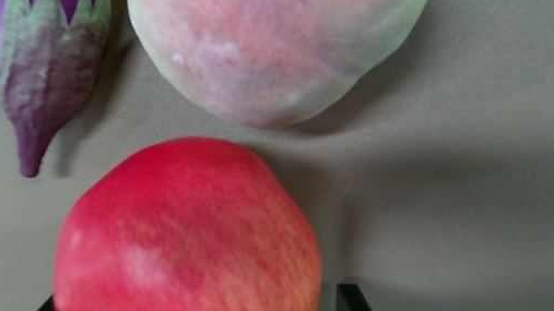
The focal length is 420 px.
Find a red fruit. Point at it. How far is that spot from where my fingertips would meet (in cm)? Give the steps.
Where the fingertips would meet: at (215, 291), depth ≈ 16.4 cm
Red fruit: at (188, 286), depth ≈ 10.2 cm
Ahead = object depth − fingertip depth = 10.2 − 16.4 = -6.2 cm
Right of the fingertips ≈ -0.2 cm
Down from the fingertips ≈ -2.4 cm
Distance = √(ahead² + right² + down²) = √((-6.2)² + (-0.2)² + (-2.4)²) = 6.7 cm
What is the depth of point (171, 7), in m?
0.101
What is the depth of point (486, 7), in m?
0.131
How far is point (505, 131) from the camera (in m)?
0.133
